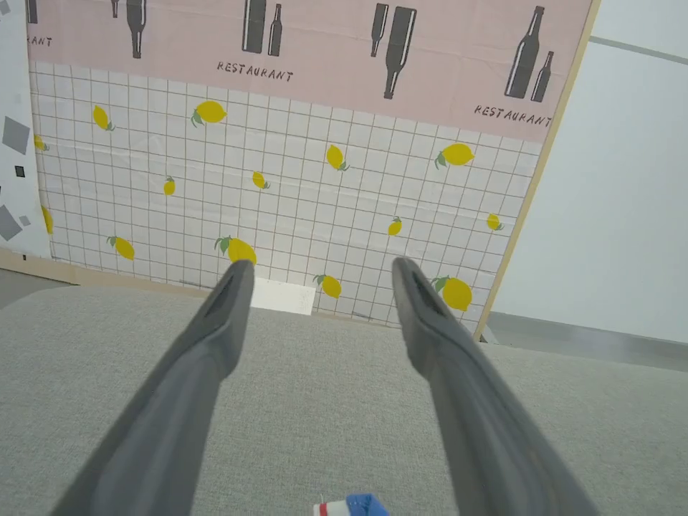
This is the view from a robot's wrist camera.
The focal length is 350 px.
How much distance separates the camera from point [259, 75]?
Point [259, 75] sits about 0.765 metres away.
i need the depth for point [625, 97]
I'd estimate 0.962 metres.
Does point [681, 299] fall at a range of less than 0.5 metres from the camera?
no
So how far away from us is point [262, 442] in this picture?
Its depth is about 0.264 metres.
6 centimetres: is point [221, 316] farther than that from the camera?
yes
